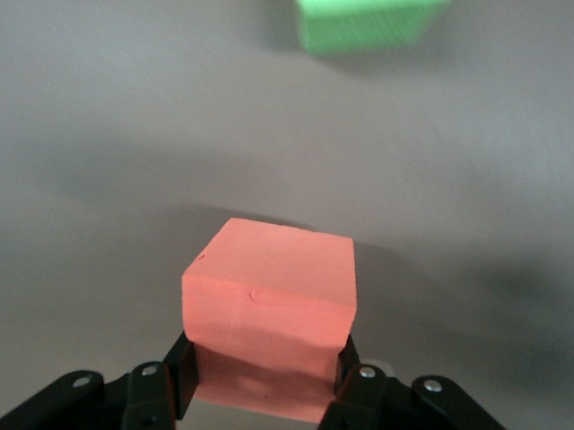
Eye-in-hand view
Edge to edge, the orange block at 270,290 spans 58 millimetres.
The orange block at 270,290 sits 116 millimetres from the camera.
